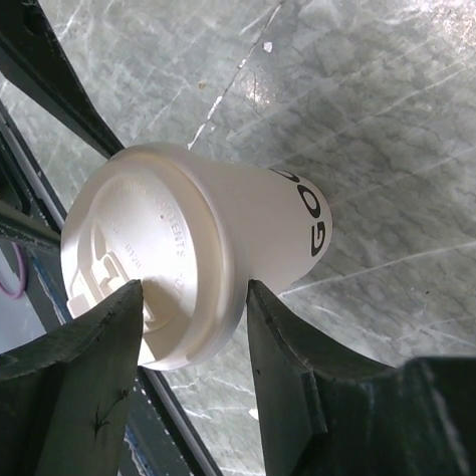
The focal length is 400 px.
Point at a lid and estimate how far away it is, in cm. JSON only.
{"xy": [140, 223], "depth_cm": 14.1}
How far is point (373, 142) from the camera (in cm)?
19.9
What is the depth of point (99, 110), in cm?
34.5
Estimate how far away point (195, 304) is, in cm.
12.8
